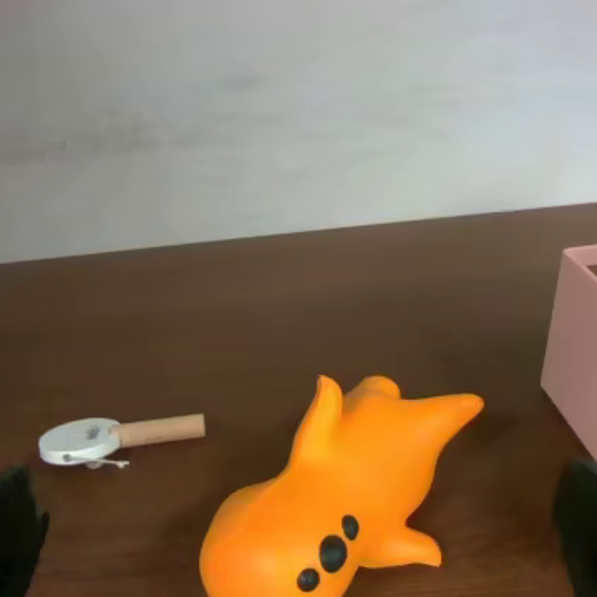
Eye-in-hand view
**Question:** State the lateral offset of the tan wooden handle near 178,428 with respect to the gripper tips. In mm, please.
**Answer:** Left: 79 millimeters.

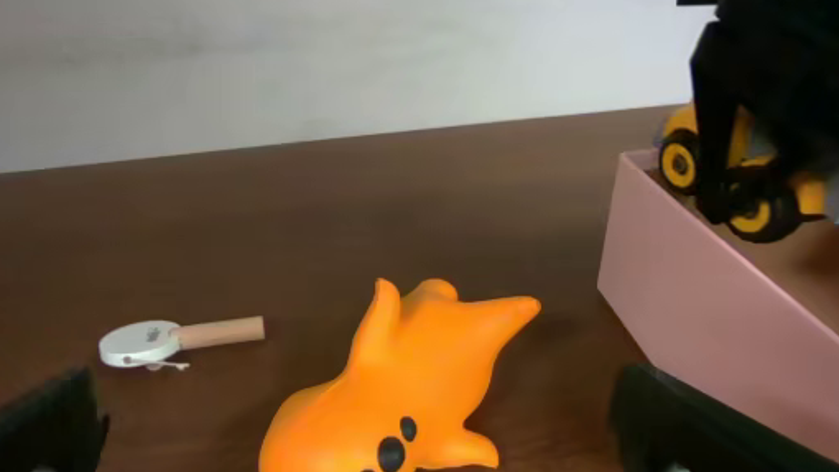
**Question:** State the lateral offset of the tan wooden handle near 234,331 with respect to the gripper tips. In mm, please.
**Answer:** Left: 81 millimeters.

